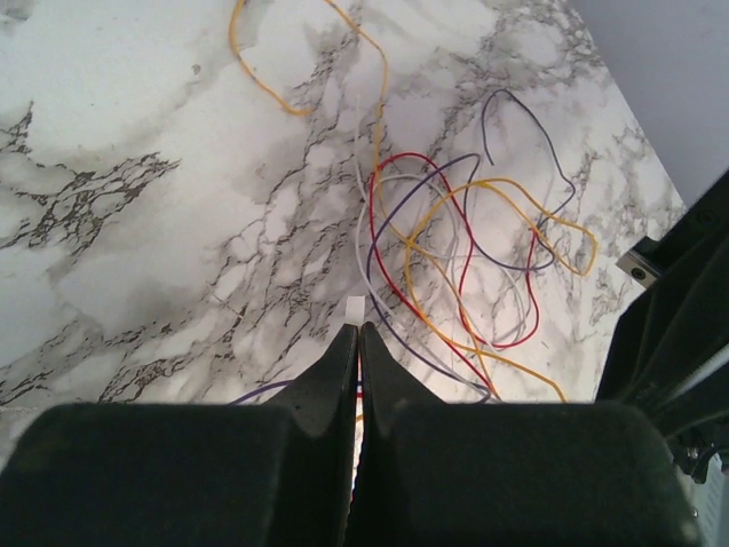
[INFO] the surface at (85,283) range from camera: 0.17 meters
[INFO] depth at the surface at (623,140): 0.53 meters
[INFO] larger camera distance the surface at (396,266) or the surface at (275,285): the surface at (396,266)
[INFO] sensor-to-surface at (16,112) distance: 0.18 meters
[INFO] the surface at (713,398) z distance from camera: 0.13 meters
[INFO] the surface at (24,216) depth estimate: 0.17 meters
